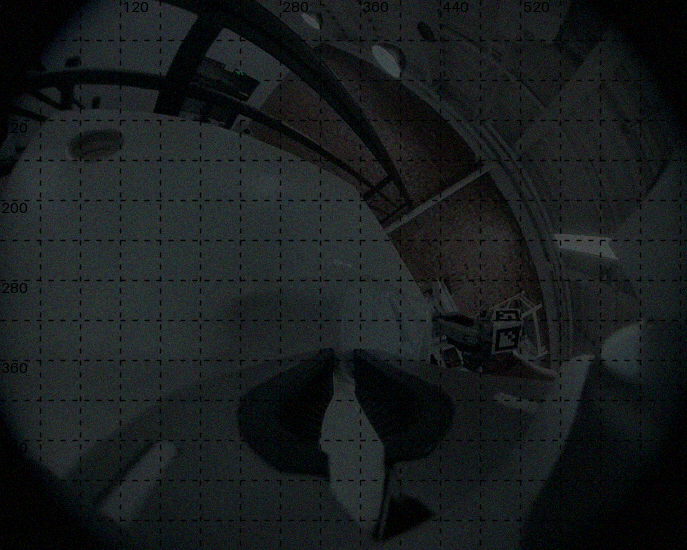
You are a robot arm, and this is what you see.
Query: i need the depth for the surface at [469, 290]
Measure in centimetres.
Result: About 245 cm.
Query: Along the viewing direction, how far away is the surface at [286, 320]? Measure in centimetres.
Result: About 14 cm.
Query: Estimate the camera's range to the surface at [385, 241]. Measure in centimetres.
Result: About 56 cm.
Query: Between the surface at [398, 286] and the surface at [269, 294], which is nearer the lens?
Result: The surface at [269, 294].
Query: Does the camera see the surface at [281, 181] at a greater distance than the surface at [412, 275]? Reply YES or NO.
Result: NO.
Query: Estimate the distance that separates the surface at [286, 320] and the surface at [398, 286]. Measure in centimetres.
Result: About 37 cm.
